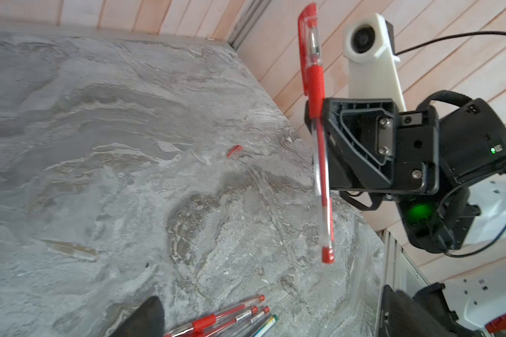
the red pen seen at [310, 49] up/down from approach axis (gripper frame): 7 cm up
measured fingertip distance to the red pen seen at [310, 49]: 12 cm
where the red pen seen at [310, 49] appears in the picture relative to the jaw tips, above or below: above
